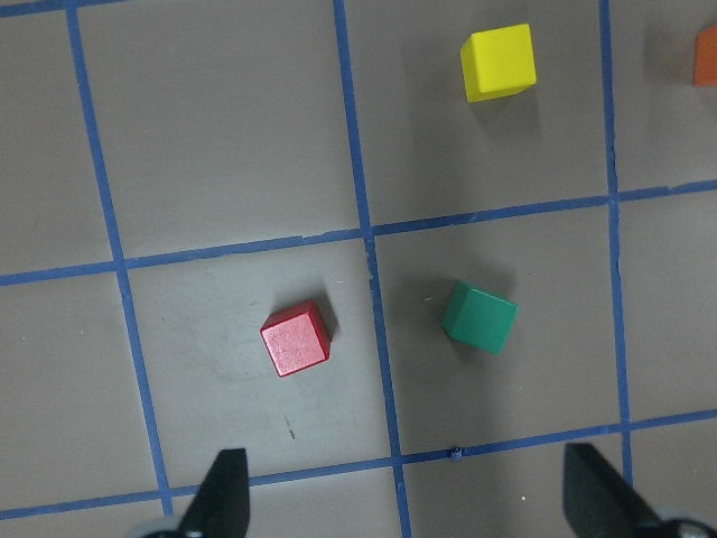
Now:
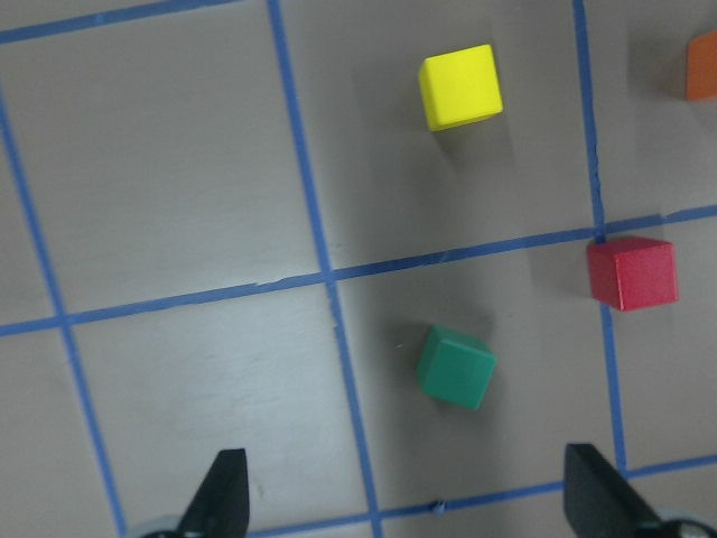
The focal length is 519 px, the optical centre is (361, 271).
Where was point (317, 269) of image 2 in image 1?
[357, 225]
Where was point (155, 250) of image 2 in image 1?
[209, 201]
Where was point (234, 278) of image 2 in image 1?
[281, 230]
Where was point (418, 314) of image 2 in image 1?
[447, 270]
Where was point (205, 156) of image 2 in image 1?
[260, 116]
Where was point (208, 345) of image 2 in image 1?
[253, 292]
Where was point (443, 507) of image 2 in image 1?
[460, 452]
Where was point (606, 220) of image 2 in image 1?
[619, 189]
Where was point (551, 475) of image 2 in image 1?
[562, 424]
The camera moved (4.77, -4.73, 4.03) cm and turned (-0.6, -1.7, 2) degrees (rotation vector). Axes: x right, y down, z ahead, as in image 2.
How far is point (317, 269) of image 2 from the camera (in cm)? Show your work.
Same point in image 1: (357, 225)
Lens distortion: small
Without the rotation = (357, 225) rotated by (0.6, 1.7, -2) degrees = (371, 219)
Disparity in x = 371 − 317 = 54 px
Pixels from centre = 371 − 361 = 10 px
Depth = (focal length × move right − pixels from centre × move ahead) / disparity = (519 × 4.77 − 10 × 4.03) / 54 = (2475.63 − 40.3) / 54 = 2435.33 / 54 = 45.1 cm
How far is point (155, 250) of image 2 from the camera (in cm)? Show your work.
Same point in image 1: (209, 201)
Lens distortion: small
Without the rotation = (209, 201) rotated by (0.6, 1.7, -2) degrees = (223, 201)
Disparity in x = 223 − 155 = 68 px
Pixels from centre = 223 − 361 = -138 px
Depth = (focal length × move right − pixels from centre × move ahead) / disparity = (519 × 4.77 − (-138) × 4.03) / 68 = (2475.63 − (-556.14)) / 68 = 3031.77 / 68 = 44.6 cm
